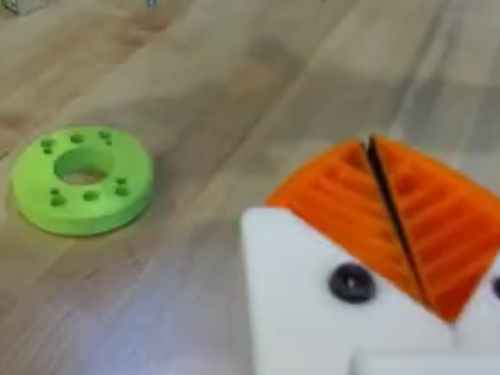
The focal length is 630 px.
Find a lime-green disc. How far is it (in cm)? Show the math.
Position in the image: (81, 171)
Edges: (11, 181), (152, 181)
Size in pixels = 152 - 11 = 141 px
Real size ≈ 8.6 cm
Distance = focal length · real size / size in pixels = 630 · 8.6 / 141 = 38.4 cm
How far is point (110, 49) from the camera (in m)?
0.550
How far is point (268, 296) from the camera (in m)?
0.112
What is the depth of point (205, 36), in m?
0.577
